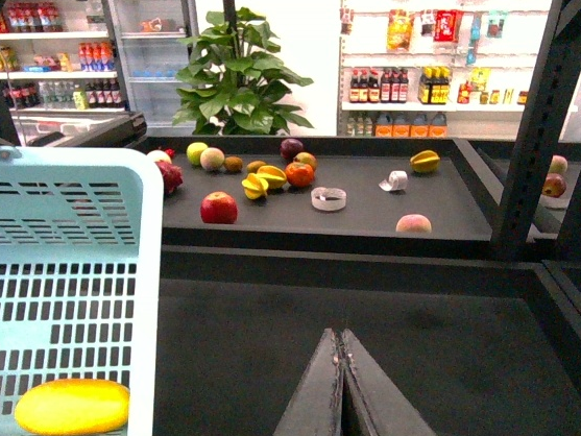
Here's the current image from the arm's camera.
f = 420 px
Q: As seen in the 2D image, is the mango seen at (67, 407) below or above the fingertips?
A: In the 2D image, the mango seen at (67, 407) is below the fingertips.
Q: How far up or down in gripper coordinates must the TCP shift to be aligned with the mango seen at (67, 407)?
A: It's 27.9 cm down in the gripper's frame.
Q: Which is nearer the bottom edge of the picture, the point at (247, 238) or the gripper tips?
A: The gripper tips are nearer the bottom of the picture than the point at (247, 238).
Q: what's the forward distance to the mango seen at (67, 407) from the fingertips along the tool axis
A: Roughly 20.1 cm.
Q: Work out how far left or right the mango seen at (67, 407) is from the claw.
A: About 23.7 cm left, I think.
